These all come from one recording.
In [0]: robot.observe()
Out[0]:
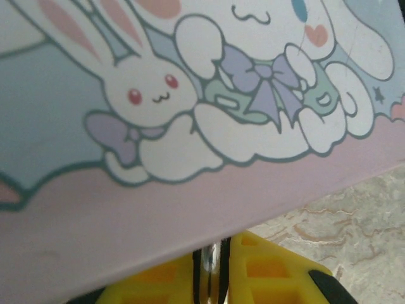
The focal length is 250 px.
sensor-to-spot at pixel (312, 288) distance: 5.5 centimeters
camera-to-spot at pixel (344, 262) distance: 16.8 centimeters
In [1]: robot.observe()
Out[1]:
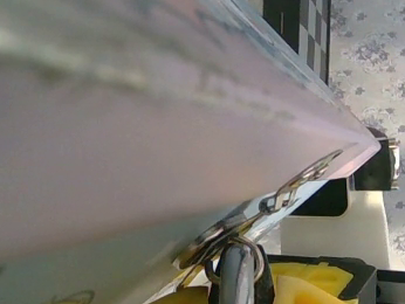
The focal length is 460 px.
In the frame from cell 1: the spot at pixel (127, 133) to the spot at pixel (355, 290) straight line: 11.5 centimeters
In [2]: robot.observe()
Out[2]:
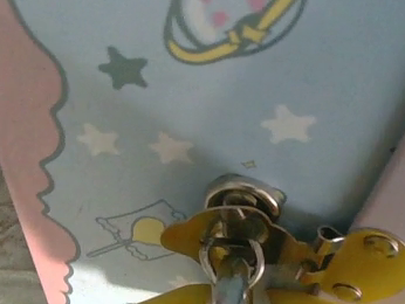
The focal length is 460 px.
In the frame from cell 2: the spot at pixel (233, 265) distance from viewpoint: 7.2 centimeters
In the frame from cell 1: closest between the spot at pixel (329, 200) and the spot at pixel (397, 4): the spot at pixel (329, 200)
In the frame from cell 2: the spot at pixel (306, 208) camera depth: 7.5 centimeters
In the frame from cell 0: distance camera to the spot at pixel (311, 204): 16.0 centimeters
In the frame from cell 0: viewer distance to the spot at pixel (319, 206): 16.5 centimeters
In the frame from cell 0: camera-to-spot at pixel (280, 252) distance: 7.3 centimeters
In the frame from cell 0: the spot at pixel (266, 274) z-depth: 6.9 centimeters
